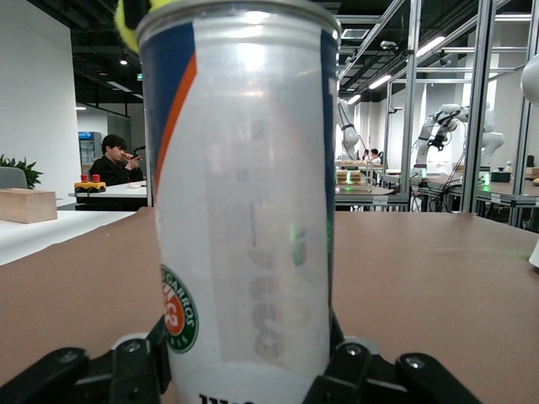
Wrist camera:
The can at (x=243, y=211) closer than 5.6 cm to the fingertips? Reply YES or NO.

NO.

